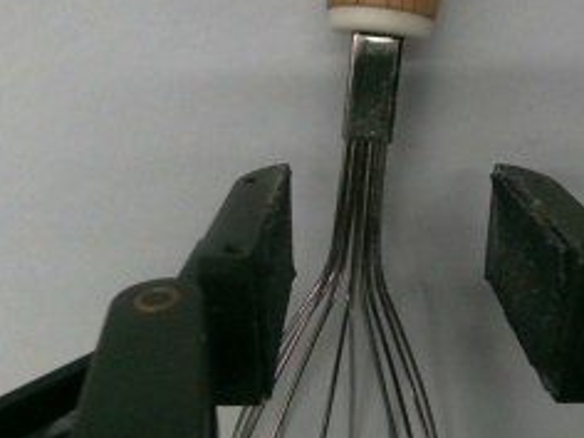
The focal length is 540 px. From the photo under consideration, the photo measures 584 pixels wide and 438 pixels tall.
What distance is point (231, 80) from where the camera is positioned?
0.123 metres

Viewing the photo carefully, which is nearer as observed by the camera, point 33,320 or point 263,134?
point 263,134

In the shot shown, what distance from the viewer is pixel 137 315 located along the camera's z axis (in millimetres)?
70

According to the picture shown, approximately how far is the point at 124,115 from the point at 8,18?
3.5cm

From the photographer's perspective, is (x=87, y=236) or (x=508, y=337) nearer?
(x=508, y=337)

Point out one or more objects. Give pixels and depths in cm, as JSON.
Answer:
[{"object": "whisk", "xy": [362, 216], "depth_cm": 11.2}]

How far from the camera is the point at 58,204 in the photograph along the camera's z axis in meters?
0.143

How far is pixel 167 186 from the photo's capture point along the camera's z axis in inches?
5.29

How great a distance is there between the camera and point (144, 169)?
0.441 feet

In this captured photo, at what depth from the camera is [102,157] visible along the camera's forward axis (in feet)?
0.447

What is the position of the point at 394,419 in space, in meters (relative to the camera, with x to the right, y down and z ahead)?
(0.026, 0.050, 0.135)

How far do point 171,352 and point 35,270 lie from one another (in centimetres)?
10.3

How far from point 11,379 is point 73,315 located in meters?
0.031

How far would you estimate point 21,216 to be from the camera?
147 millimetres

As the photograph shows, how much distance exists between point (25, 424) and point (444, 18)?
0.099m

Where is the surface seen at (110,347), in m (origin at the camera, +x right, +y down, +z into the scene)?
(-0.020, 0.015, 0.065)

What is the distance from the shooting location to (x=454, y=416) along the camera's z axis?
0.437ft

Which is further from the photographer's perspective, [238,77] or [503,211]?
[238,77]
